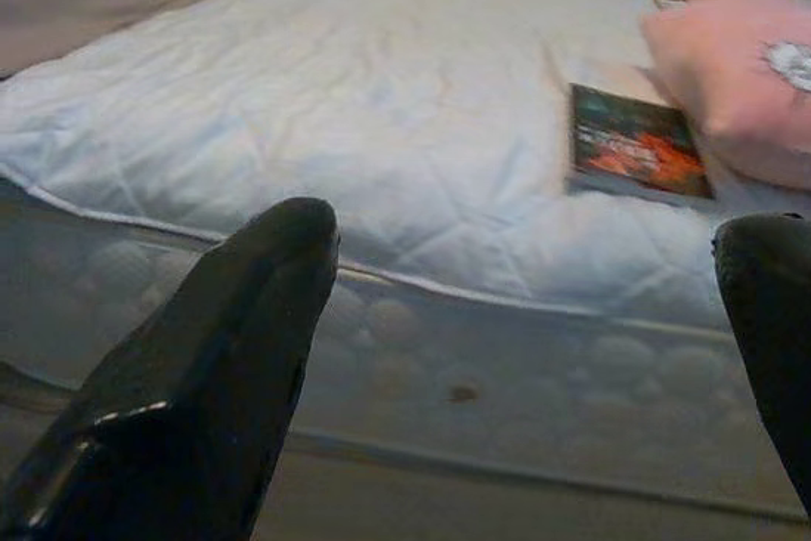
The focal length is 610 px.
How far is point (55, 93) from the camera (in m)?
0.58
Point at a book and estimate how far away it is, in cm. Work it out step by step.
Location: (631, 145)
Endpoints: (570, 134), (701, 158)
Size in the image = sqrt((701 - 570)**2 + (158 - 134)**2) = 133 px
Physical size ~ 13.6 cm
Depth = focal length * physical size / size in the image = 610 * 13.6 / 133 = 62.4 cm
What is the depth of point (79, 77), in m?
0.62
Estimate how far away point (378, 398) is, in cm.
59.4
